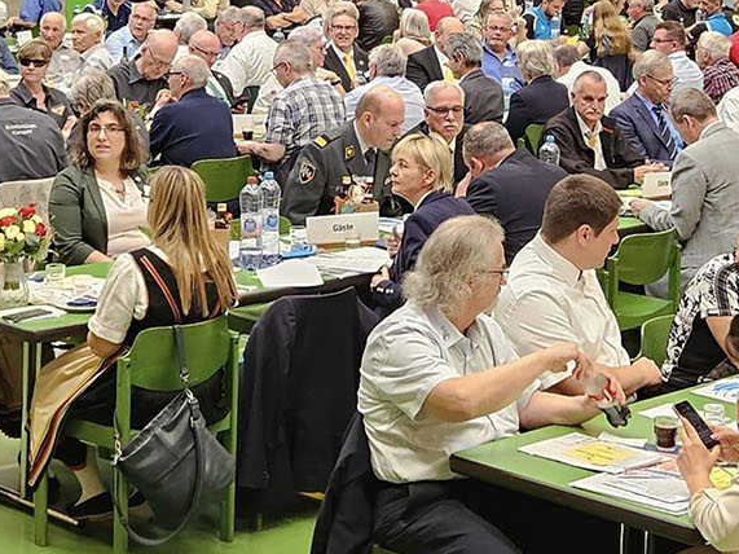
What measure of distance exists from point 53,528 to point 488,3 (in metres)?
7.68

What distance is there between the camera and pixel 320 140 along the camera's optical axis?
853cm

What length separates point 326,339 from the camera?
6413 millimetres

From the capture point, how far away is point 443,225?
500cm

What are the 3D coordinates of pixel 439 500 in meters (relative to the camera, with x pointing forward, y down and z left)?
(4.89, 0.58, -0.18)

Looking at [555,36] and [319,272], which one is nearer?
[319,272]

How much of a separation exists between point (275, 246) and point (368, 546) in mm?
2852

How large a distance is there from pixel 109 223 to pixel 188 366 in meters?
1.53

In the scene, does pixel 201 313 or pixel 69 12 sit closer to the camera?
pixel 201 313

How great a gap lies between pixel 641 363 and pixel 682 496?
1.00 m

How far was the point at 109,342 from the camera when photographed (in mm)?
6087

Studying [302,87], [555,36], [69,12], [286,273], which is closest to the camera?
[286,273]

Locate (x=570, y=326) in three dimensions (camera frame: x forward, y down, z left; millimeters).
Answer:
(5540, 147, -594)

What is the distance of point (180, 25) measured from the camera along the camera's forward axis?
12234 mm

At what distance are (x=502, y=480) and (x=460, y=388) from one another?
0.26 m

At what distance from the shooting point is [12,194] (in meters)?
7.91

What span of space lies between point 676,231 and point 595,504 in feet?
12.6

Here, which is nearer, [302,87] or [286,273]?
[286,273]

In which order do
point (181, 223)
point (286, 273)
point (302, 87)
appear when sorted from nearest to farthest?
point (181, 223), point (286, 273), point (302, 87)

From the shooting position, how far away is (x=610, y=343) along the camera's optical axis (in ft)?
18.7

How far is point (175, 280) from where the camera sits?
607cm

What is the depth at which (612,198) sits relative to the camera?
5501 mm

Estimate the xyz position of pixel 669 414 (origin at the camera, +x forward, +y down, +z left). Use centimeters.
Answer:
(524, 39, -84)
